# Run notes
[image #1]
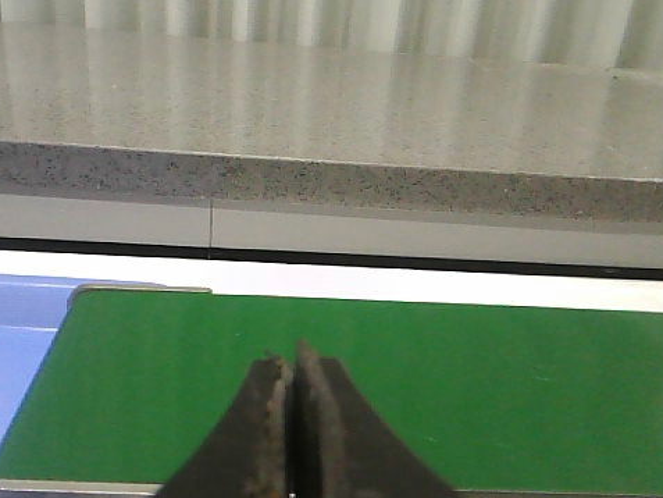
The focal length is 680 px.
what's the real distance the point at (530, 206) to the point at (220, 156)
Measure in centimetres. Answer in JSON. {"result_cm": 26.6}
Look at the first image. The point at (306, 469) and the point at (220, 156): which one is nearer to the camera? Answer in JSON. {"result": "point at (306, 469)"}
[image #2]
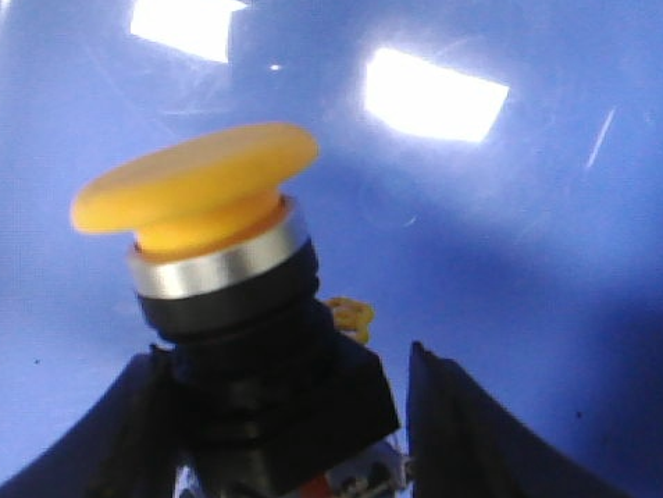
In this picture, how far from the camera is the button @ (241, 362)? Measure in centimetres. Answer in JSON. {"result_cm": 10.6}
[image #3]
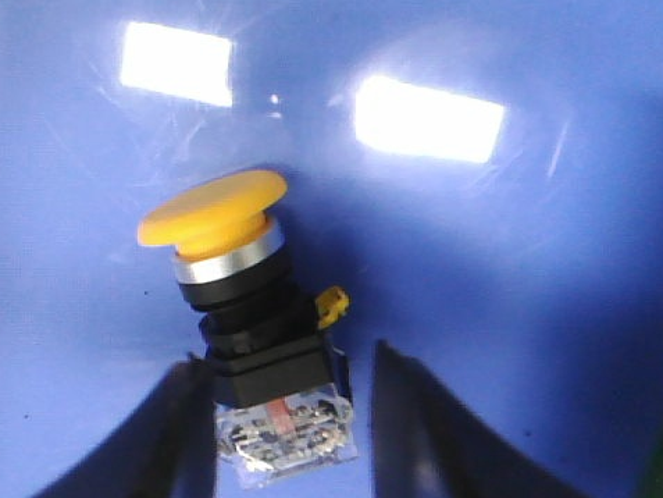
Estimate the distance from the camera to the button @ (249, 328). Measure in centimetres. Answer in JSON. {"result_cm": 16.3}
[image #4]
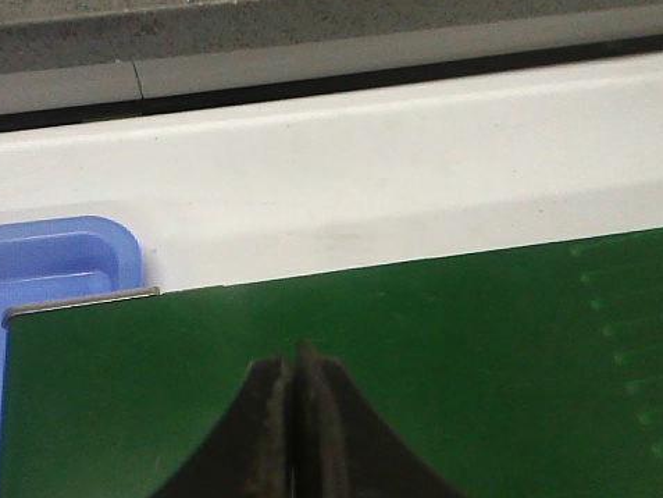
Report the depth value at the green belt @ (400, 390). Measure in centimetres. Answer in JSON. {"result_cm": 32.6}
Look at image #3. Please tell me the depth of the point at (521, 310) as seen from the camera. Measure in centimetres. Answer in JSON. {"result_cm": 19.3}
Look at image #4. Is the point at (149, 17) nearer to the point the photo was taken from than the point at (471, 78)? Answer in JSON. {"result": true}
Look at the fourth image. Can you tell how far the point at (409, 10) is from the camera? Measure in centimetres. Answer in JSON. {"result_cm": 45.5}
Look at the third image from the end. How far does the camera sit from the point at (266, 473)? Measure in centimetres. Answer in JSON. {"result_cm": 10.5}
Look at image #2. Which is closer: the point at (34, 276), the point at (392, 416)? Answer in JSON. {"result": "point at (392, 416)"}
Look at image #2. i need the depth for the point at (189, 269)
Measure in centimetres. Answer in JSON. {"result_cm": 10.1}
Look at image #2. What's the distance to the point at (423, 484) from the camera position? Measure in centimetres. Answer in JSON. {"result_cm": 11.5}
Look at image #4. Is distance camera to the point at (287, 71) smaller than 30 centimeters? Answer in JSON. {"result": false}
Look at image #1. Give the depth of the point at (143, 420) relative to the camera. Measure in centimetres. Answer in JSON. {"result_cm": 29.1}
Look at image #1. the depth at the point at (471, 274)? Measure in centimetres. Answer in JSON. {"result_cm": 59.2}
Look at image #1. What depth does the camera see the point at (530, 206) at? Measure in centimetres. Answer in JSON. {"result_cm": 59.4}
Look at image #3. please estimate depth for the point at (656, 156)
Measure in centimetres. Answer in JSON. {"result_cm": 18.0}
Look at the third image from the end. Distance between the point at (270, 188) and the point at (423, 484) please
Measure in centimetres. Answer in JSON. {"result_cm": 5.5}
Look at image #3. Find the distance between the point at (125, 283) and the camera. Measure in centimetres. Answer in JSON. {"result_cm": 19.2}
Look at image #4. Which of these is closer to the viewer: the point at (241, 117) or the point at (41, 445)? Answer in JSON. {"result": "point at (41, 445)"}
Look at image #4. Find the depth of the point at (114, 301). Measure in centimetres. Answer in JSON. {"result_cm": 34.2}
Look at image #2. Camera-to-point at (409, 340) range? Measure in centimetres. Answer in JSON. {"result_cm": 18.9}
